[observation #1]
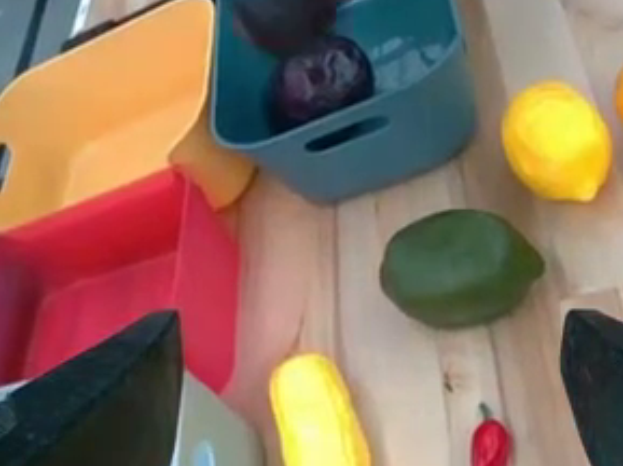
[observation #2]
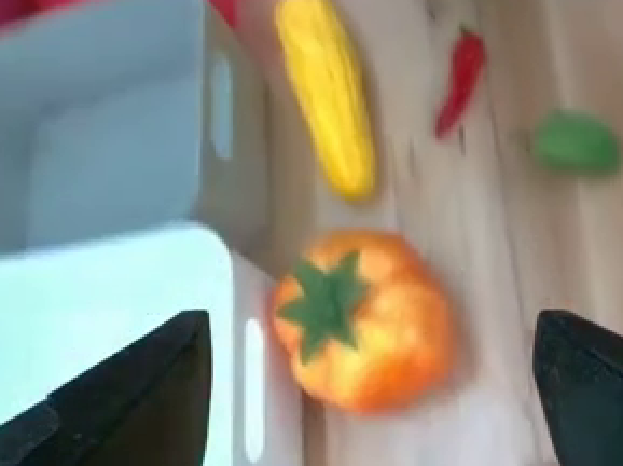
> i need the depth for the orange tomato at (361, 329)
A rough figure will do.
0.28 m.
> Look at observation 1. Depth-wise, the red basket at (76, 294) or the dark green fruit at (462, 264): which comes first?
Should be the dark green fruit.
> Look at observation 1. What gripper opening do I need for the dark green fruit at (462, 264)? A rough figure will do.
Approximately 0.06 m.
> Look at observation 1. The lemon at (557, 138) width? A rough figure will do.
Just about 0.05 m.
